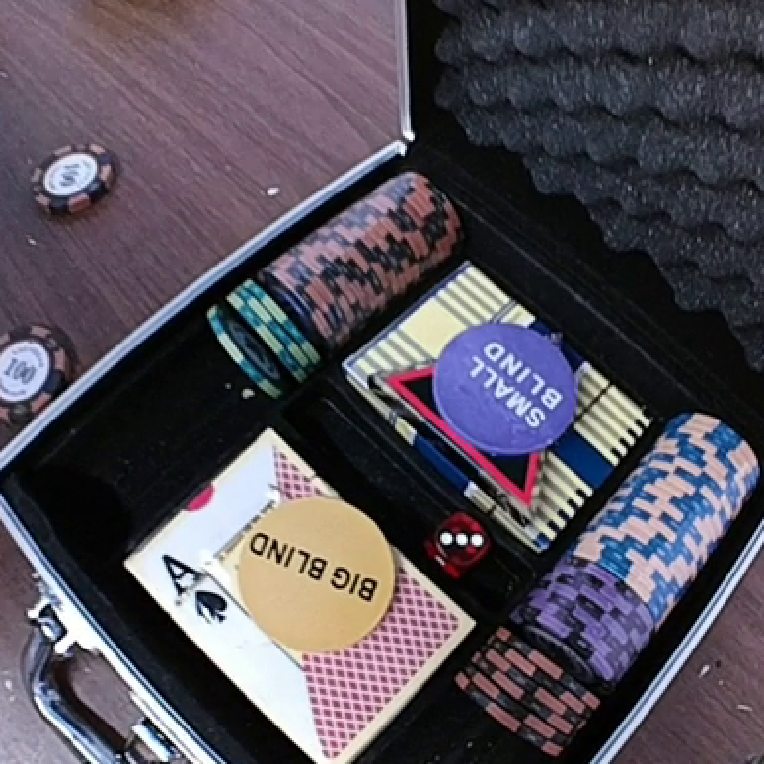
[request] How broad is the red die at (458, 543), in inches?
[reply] roughly 0.7in
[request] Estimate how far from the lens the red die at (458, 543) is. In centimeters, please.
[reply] roughly 21.2cm
